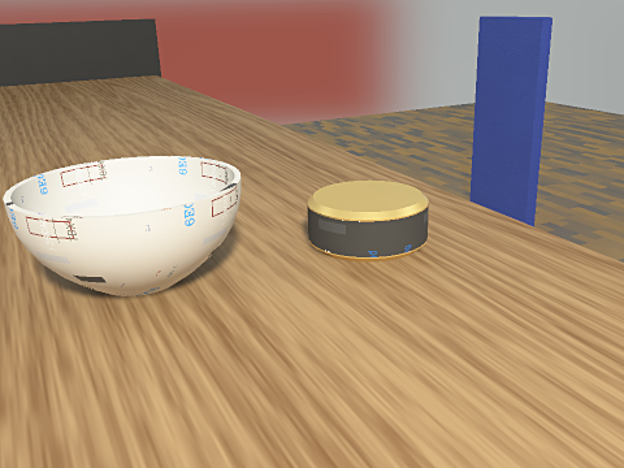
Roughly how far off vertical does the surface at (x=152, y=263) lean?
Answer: about 31°
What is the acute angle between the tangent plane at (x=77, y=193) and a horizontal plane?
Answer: about 75°
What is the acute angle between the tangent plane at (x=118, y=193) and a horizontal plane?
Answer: about 69°
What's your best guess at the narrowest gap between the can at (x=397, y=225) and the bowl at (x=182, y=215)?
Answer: about 5.3 cm
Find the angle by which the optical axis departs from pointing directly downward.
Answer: about 70°
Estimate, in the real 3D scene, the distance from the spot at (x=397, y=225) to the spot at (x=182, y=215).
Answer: about 14.5 cm
